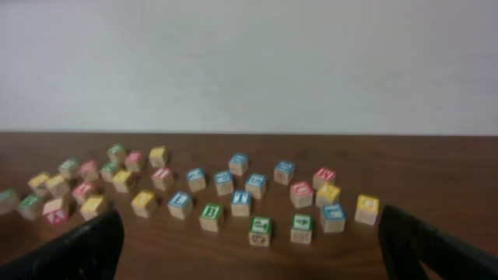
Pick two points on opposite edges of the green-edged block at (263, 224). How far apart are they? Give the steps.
Physical size ~ 3.1 cm
Endpoints: (250, 224), (271, 224)
Size in the image = 271 - 250 = 21 px
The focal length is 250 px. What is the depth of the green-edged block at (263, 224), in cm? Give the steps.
Distance = focal length * physical size / size in the image = 250 * 3.1 / 21 = 36.9 cm
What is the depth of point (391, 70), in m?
0.521
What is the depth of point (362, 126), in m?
0.602
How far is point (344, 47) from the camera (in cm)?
51.2
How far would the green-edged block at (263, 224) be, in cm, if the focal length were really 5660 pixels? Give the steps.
Distance = focal length * physical size / size in the image = 5660 * 3.1 / 21 = 835.5 cm
